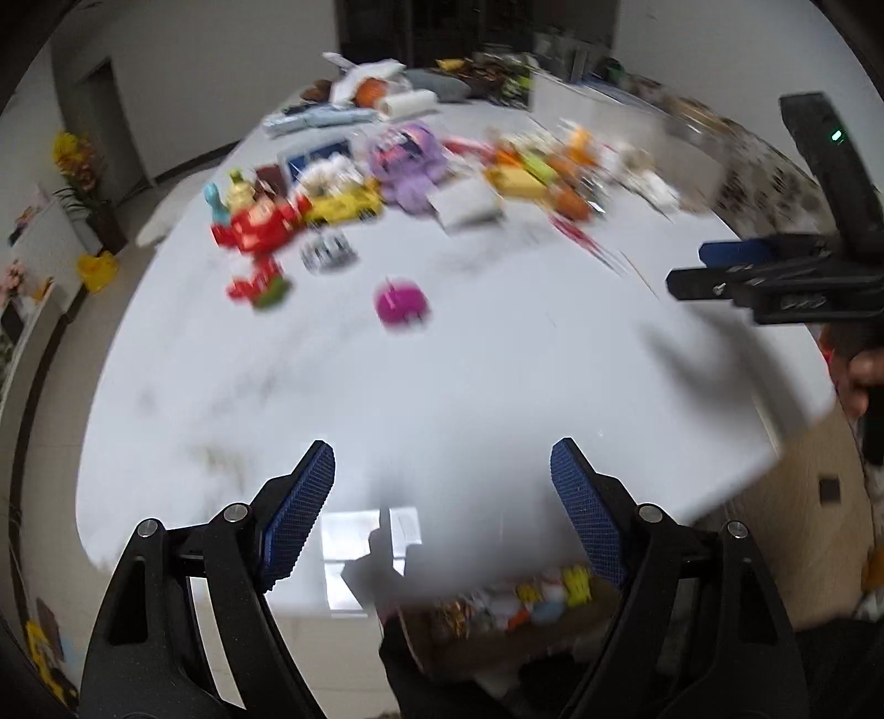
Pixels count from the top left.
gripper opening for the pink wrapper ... 35mm.
